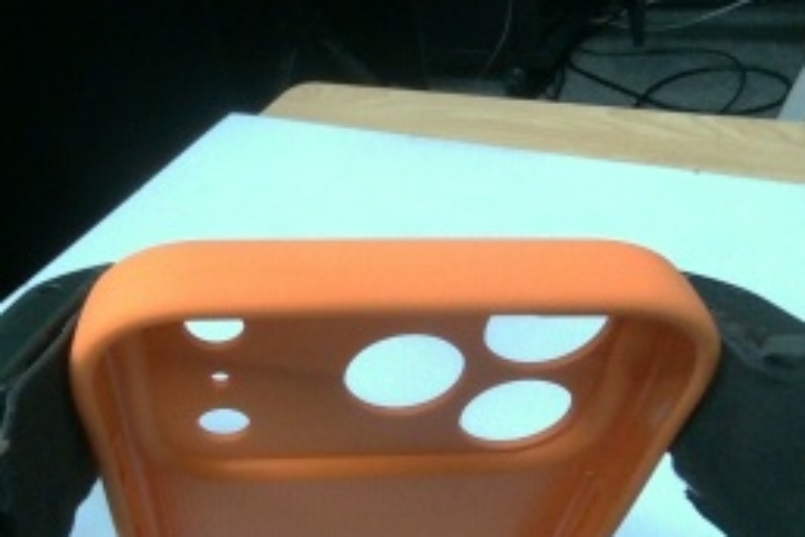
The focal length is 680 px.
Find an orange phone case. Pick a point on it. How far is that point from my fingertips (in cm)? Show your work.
Where the fingertips would meet: at (364, 309), depth: about 11.2 cm
Orange phone case: at (341, 513), depth: about 9.8 cm
Ahead = object depth - fingertip depth = 9.8 - 11.2 = -1.4 cm
Right of the fingertips: about -0.4 cm
Down from the fingertips: about 2.9 cm
Total distance = sqrt(ahead^2 + right^2 + down^2) = sqrt((-1.4)^2 + (-0.4)^2 + 2.9^2) = 3.2 cm
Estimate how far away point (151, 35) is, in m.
1.237
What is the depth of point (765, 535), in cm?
7.3
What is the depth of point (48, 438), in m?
0.073
